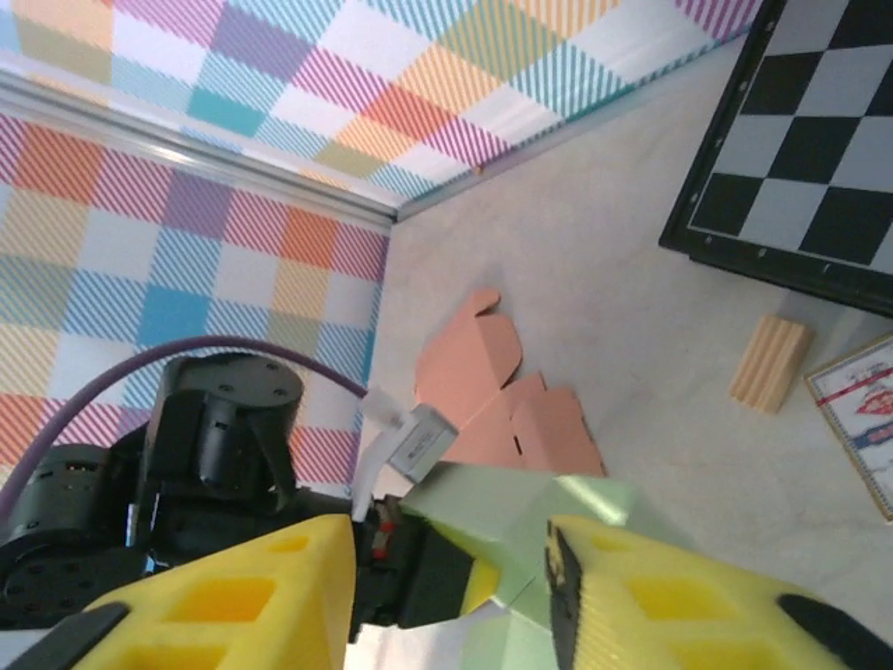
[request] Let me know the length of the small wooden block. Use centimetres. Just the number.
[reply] 6.0
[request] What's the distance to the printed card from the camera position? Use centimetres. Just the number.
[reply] 29.8
